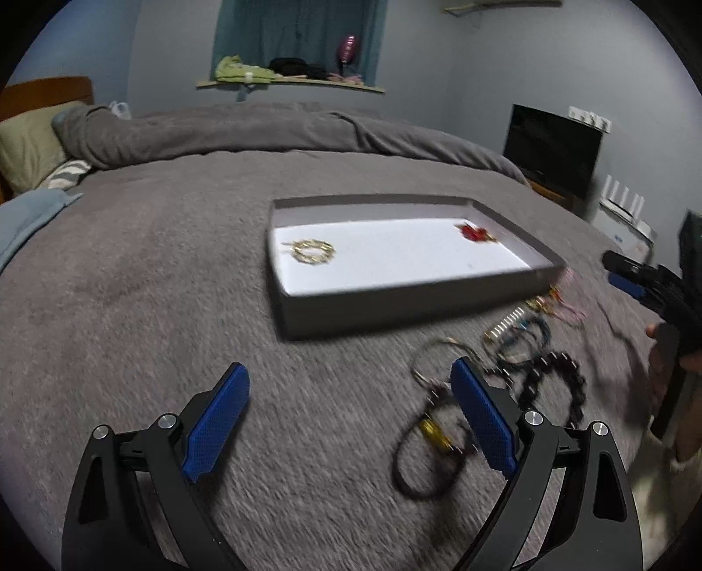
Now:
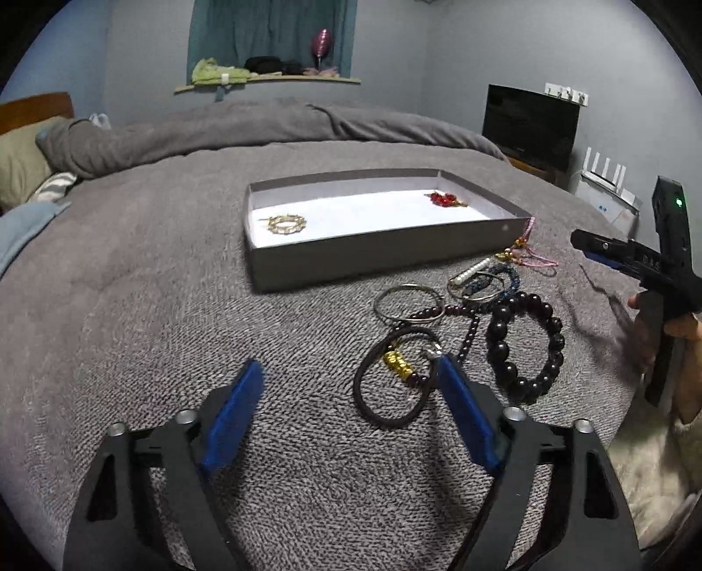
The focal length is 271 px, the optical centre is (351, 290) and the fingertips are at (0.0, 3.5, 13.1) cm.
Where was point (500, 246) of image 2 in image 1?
[532, 293]
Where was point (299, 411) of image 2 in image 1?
[335, 486]
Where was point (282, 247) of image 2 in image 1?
[318, 297]
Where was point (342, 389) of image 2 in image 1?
[380, 463]
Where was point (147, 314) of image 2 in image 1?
[158, 352]
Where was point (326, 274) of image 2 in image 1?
[360, 322]
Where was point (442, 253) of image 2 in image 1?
[477, 300]
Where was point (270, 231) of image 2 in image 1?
[295, 259]
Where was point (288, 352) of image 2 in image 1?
[323, 420]
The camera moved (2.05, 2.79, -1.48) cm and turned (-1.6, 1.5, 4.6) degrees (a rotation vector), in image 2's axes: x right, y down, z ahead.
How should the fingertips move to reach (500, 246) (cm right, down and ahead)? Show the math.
Same point in image 1: (532, 293)
Lens distortion: too large to triangulate
Depth: about 24.6 cm
Right of the camera: about 15.4 cm
Down from the camera: about -4.6 cm
From the fingertips = (right, down, depth) - fingertips = (15.4, -4.6, 24.6) - (0.0, 3.5, 13.1) = (15.4, -8.1, 11.5) cm
Between the fingers? no
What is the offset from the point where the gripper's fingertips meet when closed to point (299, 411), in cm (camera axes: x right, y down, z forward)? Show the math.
Same point in image 1: (335, 486)
Lens distortion: too large to triangulate
Depth: about 11.1 cm
Right of the camera: about -2.3 cm
Down from the camera: about 5.4 cm
From the fingertips = (right, down, depth) - fingertips = (-2.3, 5.4, 11.1) - (0.0, 3.5, 13.1) = (-2.3, 1.9, -2.0) cm
Between the fingers? maybe
